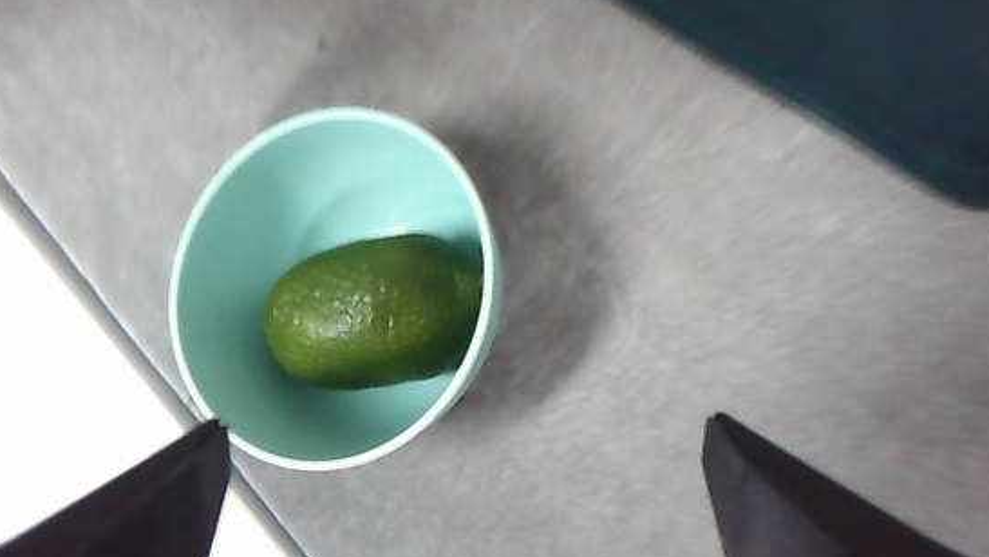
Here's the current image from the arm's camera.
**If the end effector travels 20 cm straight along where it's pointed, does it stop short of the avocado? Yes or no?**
no

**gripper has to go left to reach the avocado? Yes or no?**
yes

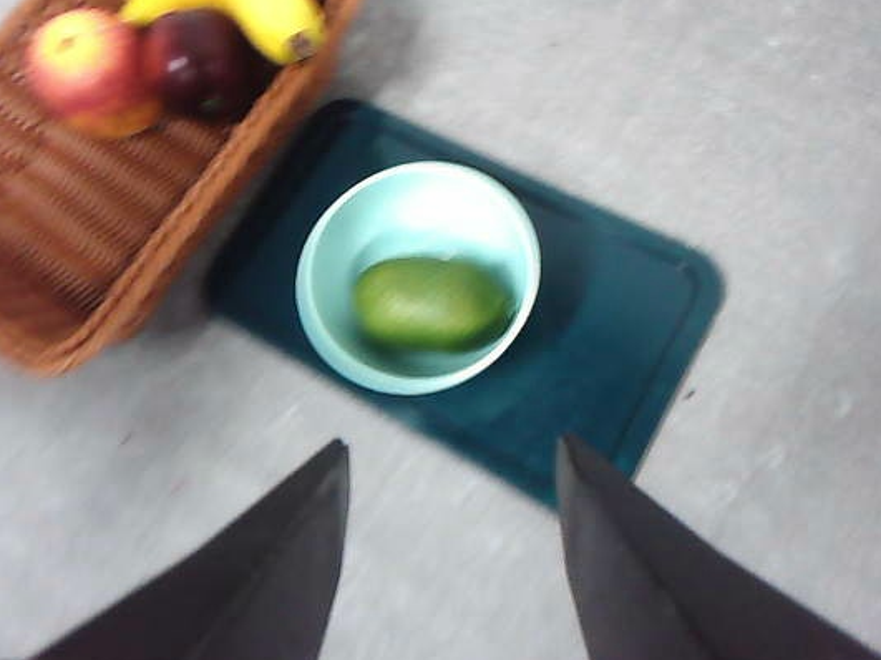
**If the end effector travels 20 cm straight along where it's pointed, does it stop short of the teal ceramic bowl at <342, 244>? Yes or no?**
yes

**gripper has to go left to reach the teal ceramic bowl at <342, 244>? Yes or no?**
yes

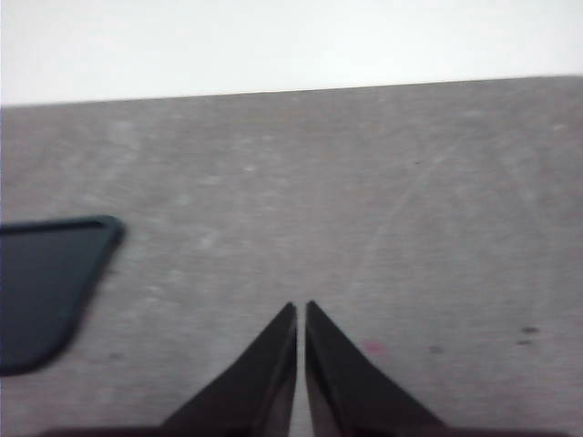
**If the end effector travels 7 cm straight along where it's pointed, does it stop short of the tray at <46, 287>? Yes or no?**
yes

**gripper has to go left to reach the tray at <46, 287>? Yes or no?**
yes

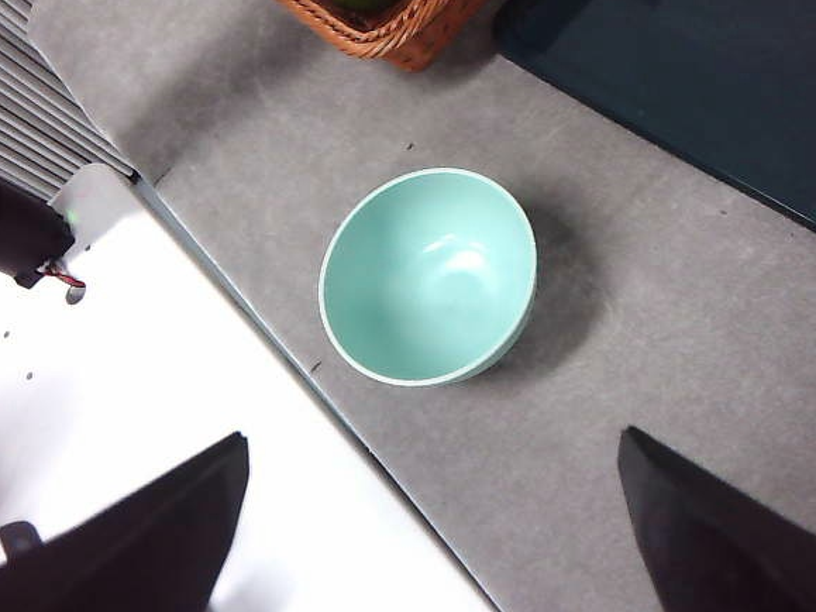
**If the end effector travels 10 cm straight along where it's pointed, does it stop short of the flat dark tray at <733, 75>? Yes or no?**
yes

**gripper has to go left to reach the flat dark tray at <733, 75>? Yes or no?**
no

